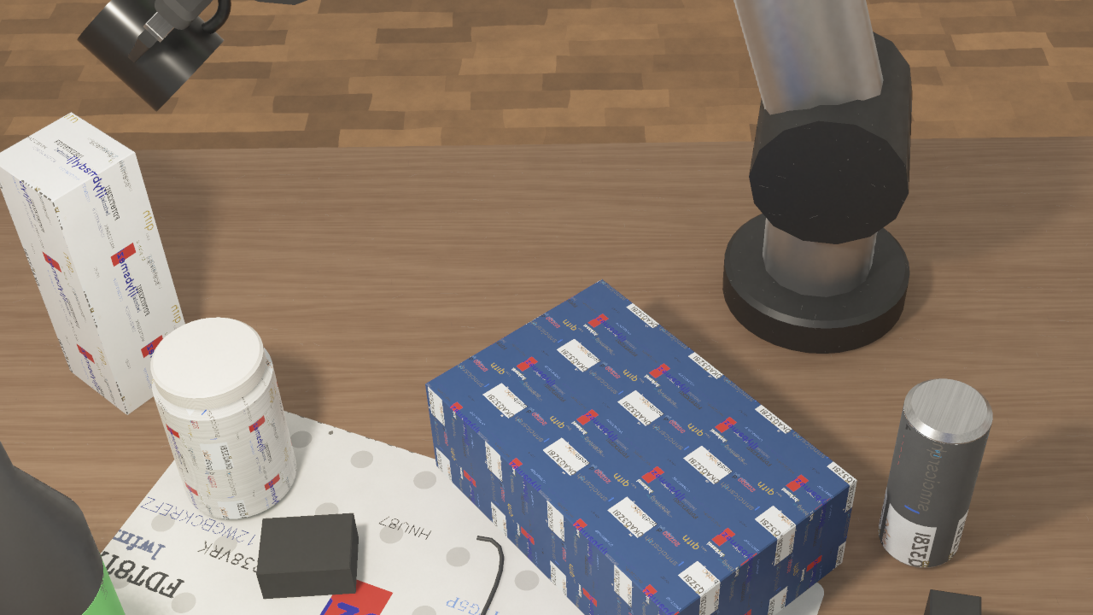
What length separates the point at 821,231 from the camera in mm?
1031

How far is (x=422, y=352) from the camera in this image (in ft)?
3.67

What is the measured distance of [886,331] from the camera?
1.11 m

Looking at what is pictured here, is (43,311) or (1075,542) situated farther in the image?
(43,311)

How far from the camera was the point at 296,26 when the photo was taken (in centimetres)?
295.4

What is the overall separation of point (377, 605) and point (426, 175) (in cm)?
44.7

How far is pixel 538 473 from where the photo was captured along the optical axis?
3.002 feet

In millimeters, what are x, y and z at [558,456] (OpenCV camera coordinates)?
(8, 95, 925)

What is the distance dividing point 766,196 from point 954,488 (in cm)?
24.5

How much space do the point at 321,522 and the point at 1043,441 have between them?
51.1 centimetres

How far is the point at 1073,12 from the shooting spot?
9.492 ft

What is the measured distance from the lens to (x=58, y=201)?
941 mm

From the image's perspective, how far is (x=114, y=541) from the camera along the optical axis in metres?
1.00

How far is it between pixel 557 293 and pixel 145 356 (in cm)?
32.1

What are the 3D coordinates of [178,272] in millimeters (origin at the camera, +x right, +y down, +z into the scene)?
(-303, -29, 1195)

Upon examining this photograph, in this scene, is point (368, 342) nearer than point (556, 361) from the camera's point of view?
No

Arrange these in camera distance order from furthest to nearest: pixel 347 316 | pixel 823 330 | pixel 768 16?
pixel 347 316
pixel 823 330
pixel 768 16
